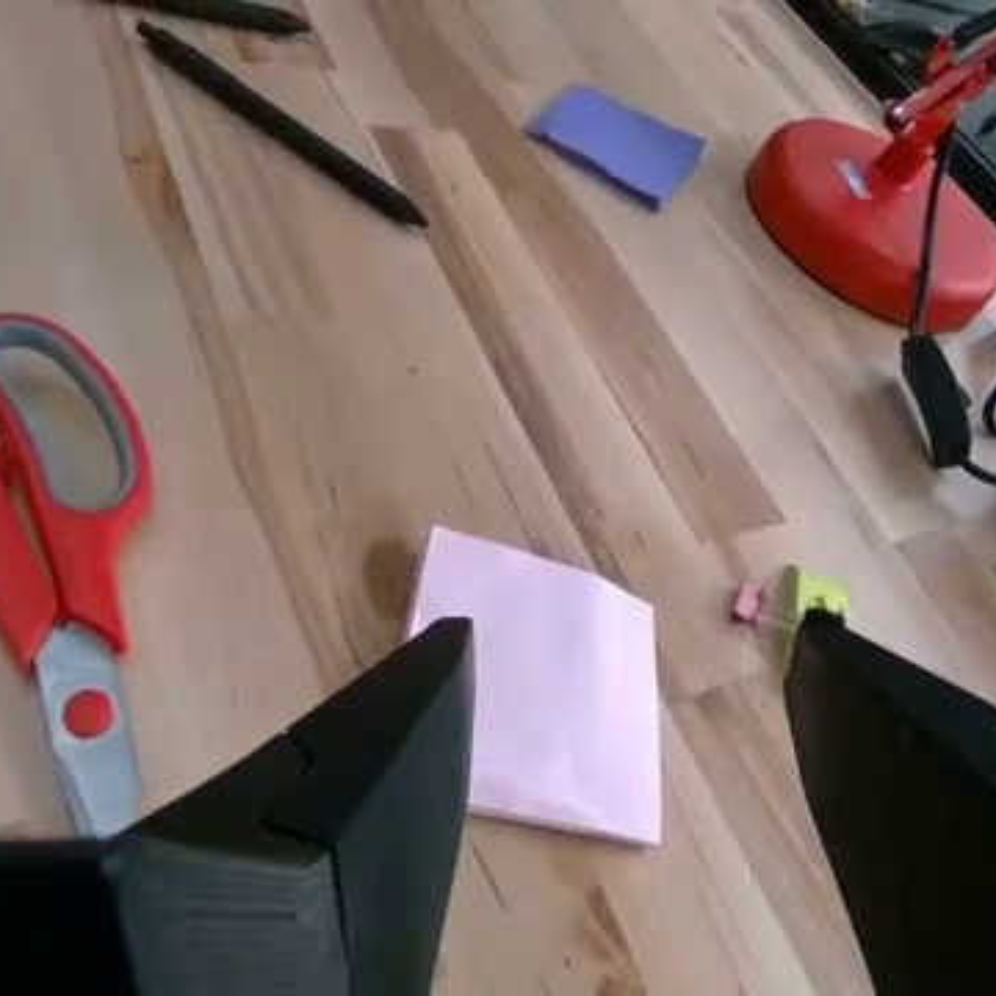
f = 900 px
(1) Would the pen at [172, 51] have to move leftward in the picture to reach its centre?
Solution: No
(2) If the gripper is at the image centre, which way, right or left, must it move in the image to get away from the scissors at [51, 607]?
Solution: Right
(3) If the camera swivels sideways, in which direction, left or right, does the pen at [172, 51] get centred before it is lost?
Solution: Left
